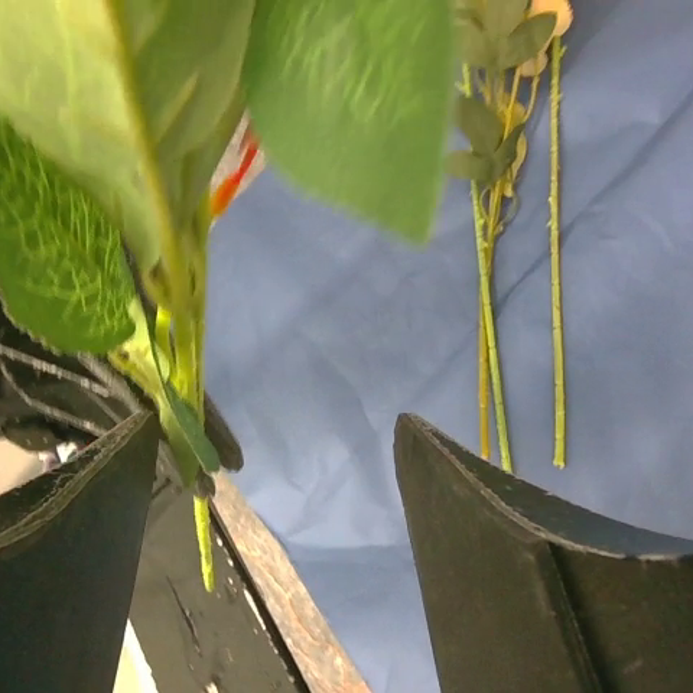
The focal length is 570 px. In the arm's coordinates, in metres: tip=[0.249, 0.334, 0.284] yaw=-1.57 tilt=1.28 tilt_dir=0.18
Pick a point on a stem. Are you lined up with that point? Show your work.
Stem: pixel (556, 42)
Spot straight below the gripper: (488, 504)
Error right in the picture ≈ 0.098 m
Error up in the picture ≈ 0.320 m
Picture right, in the arm's axes = (cos(yaw), sin(yaw)) = (cos(-1.57), sin(-1.57)) = (0.001, -1.000)
Picture up, in the arm's axes = (-sin(yaw), cos(yaw)) = (1.000, 0.001)
Move = error right × picture right + error up × picture up = 0.098 × (0.001, -1.000) + 0.320 × (1.000, 0.001) = (0.320, -0.098) m
Goal = tip + move = (0.249, 0.334) + (0.320, -0.098) = (0.569, 0.236) m
Length of the move = √(0.320² + (-0.098)²) = 0.335 m
Lined up (within 0.02 m)? 0.335 ≥ 0.02, so no
